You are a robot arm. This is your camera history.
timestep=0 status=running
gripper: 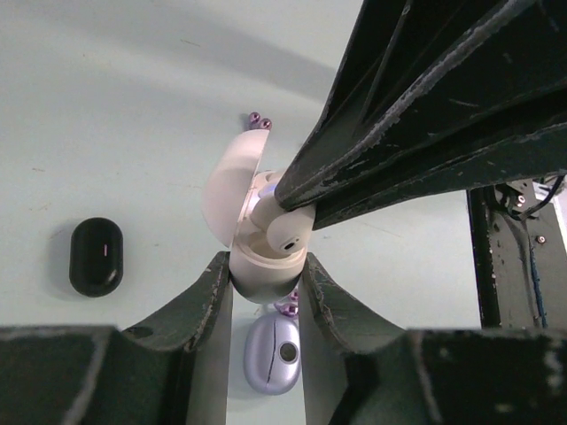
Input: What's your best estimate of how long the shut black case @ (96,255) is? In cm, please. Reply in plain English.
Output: The true length of the shut black case @ (96,255), not its pixel size, is 6.5cm.
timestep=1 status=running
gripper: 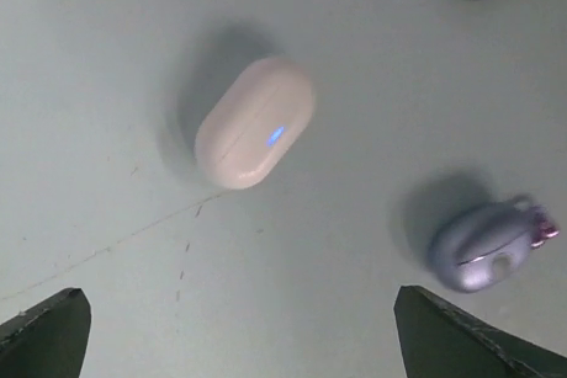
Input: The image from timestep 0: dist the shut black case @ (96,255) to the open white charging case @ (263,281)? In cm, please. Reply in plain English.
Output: Going straight from the shut black case @ (96,255) to the open white charging case @ (263,281) covers 23.0cm.
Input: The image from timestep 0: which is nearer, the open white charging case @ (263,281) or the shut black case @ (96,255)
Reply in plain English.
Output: Comparing how far the open white charging case @ (263,281) and the shut black case @ (96,255) are from the camera, the nearer is the open white charging case.
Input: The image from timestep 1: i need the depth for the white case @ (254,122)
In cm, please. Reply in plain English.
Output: The distance between the lens and the white case @ (254,122) is 23.9cm.
